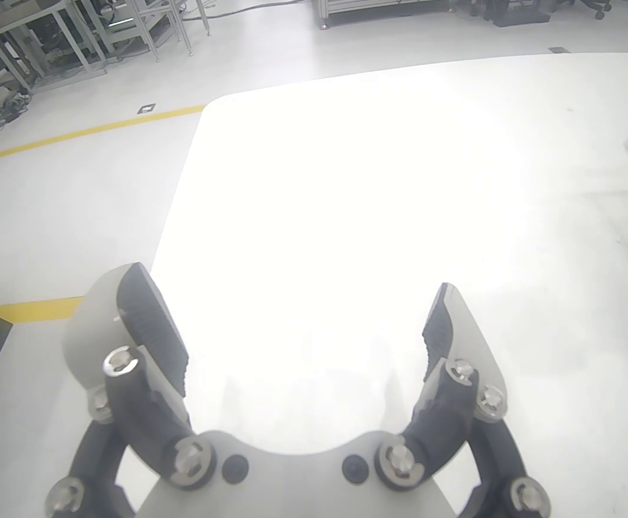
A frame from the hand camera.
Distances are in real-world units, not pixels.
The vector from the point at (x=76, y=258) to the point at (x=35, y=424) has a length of 29 inches.
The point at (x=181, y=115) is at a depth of 77 inches.
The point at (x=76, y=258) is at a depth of 51 inches.
